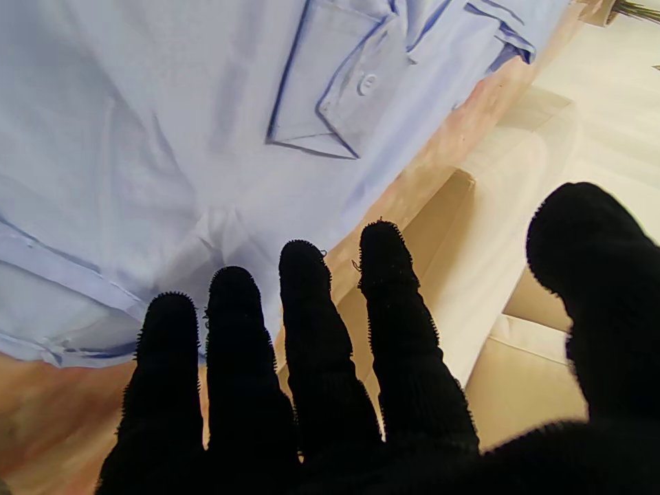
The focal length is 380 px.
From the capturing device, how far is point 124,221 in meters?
0.140

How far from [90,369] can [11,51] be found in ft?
0.430

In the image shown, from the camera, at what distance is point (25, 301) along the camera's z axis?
0.126 meters

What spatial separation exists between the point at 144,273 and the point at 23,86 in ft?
0.279

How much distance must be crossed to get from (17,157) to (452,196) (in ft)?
1.510

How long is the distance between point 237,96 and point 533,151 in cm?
51.8

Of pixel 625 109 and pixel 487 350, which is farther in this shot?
pixel 625 109

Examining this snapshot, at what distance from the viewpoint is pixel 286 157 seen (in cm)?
19.7

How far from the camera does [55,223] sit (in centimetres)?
12.0

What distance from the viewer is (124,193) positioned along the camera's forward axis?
0.438 ft

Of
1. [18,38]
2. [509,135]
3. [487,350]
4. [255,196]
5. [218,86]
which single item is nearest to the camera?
[18,38]

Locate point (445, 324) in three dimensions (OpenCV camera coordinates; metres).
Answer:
(0.115, 0.077, 0.375)

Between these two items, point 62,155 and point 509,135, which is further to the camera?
point 509,135

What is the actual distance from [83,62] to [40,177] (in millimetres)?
36

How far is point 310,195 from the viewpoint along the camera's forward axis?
234 mm

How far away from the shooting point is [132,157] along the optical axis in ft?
0.422

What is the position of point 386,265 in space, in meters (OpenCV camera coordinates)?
(0.018, 0.006, 0.118)

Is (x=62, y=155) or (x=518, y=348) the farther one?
(x=518, y=348)

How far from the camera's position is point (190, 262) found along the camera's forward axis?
18.1 cm

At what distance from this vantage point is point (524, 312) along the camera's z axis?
39.3 cm

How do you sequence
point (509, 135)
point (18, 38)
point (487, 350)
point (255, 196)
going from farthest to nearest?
point (509, 135) > point (487, 350) > point (255, 196) > point (18, 38)

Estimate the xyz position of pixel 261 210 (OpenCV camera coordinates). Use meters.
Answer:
(-0.037, -0.020, 0.204)

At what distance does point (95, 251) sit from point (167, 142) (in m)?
0.048
